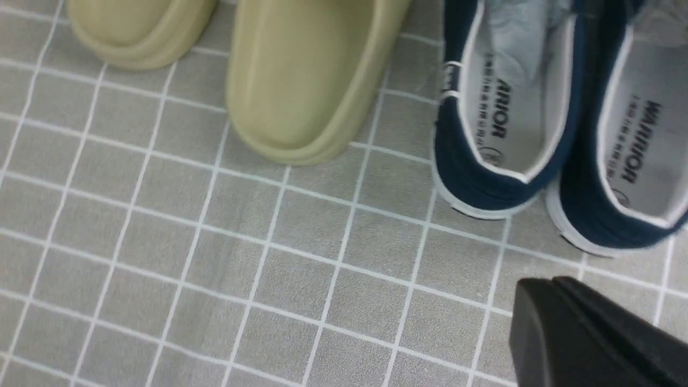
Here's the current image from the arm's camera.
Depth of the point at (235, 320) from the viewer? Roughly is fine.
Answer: around 320 millimetres
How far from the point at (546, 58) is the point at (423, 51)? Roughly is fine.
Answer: around 81 millimetres
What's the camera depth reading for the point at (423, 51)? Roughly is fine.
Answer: around 337 millimetres
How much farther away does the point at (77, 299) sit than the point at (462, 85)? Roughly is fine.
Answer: around 74 millimetres
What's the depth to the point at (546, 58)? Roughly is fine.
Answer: around 293 millimetres
